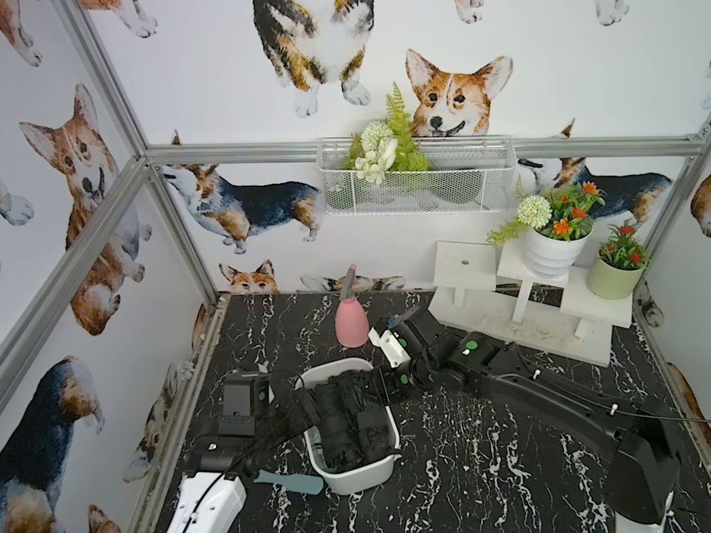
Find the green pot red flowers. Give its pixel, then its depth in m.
(615, 270), 0.942 m
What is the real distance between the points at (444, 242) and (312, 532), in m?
0.74
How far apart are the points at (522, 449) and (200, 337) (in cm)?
88.4
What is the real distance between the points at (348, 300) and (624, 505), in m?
0.70
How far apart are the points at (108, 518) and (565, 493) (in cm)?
87.3
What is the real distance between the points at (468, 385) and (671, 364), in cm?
79.4
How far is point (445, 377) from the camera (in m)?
0.59
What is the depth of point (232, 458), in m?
0.54
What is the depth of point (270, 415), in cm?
69.0
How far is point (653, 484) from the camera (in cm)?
47.9
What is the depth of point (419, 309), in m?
0.64
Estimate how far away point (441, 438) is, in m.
0.96
